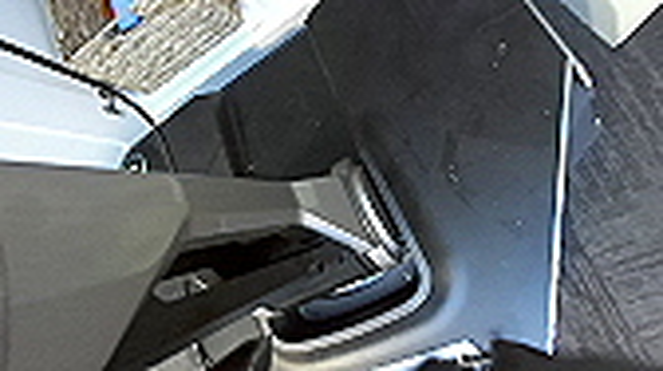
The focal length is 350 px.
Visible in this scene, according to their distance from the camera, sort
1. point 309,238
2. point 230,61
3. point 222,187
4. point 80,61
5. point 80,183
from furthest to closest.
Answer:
point 230,61 > point 80,61 > point 309,238 > point 222,187 > point 80,183

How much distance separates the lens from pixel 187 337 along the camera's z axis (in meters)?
0.14

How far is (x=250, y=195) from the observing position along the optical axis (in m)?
0.21

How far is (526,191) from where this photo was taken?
1.150ft

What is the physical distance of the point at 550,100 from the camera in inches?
13.88

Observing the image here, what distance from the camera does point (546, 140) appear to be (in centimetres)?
34.9

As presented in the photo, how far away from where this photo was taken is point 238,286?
0.18 metres

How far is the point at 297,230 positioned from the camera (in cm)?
27.0

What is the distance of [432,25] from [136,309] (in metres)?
0.43

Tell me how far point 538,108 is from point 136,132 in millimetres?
779

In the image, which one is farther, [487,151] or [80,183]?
[487,151]

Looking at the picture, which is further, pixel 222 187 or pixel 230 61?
pixel 230 61

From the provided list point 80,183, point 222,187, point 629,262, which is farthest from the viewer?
point 629,262

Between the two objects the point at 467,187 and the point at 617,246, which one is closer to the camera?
the point at 467,187

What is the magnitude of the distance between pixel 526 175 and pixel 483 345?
178 millimetres

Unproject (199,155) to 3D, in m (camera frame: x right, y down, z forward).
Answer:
(-0.193, -0.051, 0.543)

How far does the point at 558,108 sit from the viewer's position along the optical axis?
0.35 metres

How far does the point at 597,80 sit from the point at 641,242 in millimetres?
273

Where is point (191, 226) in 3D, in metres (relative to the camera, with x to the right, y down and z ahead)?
(-0.061, 0.018, 0.160)

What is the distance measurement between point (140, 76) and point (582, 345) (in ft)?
3.25

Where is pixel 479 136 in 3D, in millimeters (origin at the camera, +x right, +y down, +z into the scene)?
(171, -57, 375)

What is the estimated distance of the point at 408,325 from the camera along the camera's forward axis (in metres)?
0.38

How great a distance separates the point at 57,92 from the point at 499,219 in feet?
2.58
